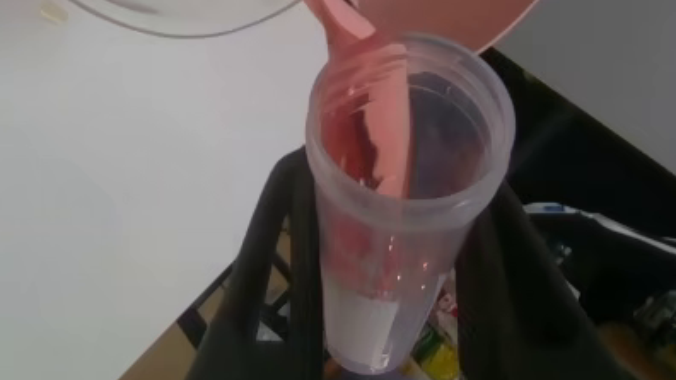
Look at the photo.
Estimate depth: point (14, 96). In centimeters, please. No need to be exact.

I'd say 20 centimeters.

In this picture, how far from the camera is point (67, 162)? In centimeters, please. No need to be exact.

Looks like 24 centimeters.

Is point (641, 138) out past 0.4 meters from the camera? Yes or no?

Yes.

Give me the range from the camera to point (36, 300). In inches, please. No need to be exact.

It's roughly 11 inches from the lens.

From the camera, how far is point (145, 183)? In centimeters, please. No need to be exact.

I'd estimate 28 centimeters.

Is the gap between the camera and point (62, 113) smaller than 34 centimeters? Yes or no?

Yes.

